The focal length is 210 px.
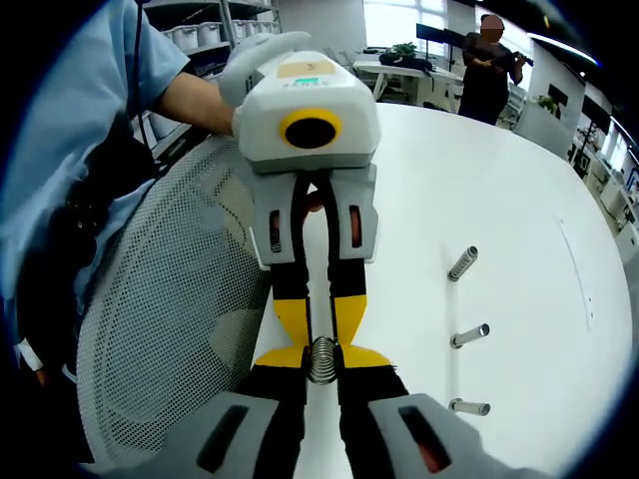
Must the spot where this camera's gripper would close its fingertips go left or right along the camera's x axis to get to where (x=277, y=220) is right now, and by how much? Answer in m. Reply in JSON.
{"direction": "left", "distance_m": 0.034}

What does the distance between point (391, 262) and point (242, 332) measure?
21.7cm

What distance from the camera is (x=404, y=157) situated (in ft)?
1.23

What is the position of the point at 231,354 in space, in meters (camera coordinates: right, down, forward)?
(-0.117, 0.137, 0.224)

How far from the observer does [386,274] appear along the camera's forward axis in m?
0.24

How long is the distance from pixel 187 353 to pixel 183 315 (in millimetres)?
44

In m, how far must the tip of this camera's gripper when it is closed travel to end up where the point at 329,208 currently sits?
0.09

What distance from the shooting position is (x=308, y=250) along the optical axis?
271 mm

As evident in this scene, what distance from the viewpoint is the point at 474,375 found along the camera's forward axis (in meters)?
0.15

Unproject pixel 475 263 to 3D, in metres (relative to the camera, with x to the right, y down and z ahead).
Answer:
(0.206, 0.023, 0.231)

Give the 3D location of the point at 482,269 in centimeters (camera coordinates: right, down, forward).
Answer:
(21.5, 3.1, 22.4)

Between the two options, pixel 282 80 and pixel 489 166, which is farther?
pixel 489 166

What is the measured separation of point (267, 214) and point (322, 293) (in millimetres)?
135

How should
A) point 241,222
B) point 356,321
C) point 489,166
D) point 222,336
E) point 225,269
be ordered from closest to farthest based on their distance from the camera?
point 356,321, point 222,336, point 225,269, point 241,222, point 489,166

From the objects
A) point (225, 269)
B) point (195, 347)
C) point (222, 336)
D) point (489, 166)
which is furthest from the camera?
point (489, 166)

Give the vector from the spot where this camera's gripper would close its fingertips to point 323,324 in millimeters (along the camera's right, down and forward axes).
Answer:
(-4, 22, 90)

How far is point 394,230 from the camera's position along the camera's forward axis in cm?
27.6

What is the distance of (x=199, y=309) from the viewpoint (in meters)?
0.21

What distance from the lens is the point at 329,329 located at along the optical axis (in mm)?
212

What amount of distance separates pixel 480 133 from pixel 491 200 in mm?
361

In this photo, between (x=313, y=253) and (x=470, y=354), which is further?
(x=313, y=253)

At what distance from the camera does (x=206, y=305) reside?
0.22 meters

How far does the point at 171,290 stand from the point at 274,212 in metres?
0.16

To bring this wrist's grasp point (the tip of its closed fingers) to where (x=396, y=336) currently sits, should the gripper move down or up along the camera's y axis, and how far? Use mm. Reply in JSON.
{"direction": "down", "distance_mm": 33}

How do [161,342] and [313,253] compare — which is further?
[313,253]

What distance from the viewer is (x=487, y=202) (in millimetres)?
289

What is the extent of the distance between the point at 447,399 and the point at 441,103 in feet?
9.09
